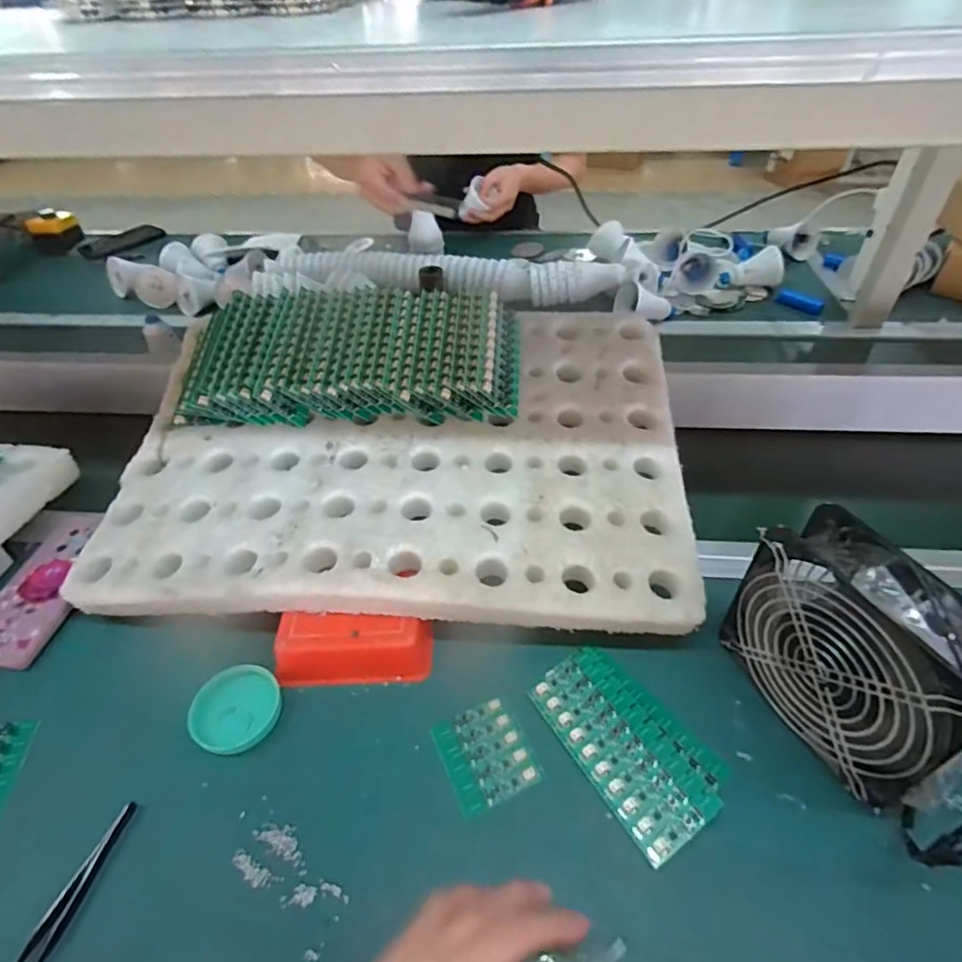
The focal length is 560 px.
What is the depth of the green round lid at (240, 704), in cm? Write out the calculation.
Endpoints: (187, 712), (281, 712)
Actual span ~ 7.3 cm
Span in the image = 281 - 187 = 94 px
Distance from the camera = focal length * actual span / span in the image = 560 * 7.3 / 94 = 43.5 cm
